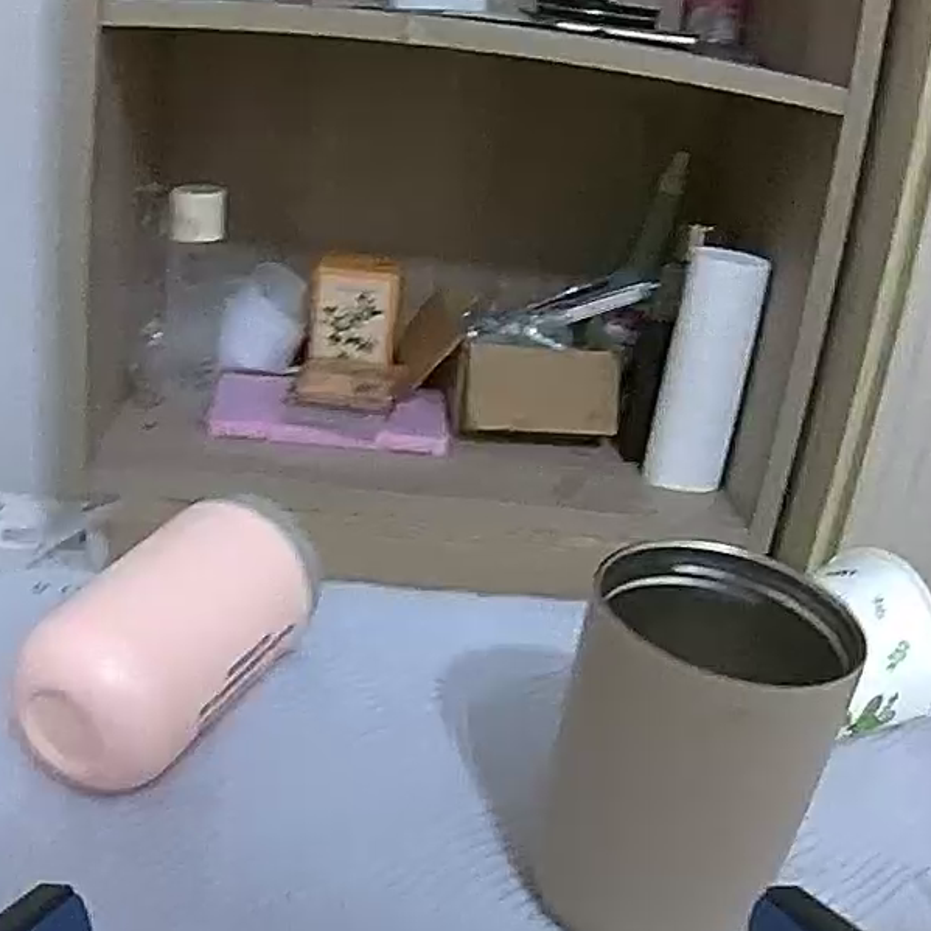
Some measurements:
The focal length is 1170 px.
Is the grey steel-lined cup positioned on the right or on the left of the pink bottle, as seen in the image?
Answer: right
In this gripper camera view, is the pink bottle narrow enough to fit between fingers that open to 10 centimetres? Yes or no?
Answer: Yes
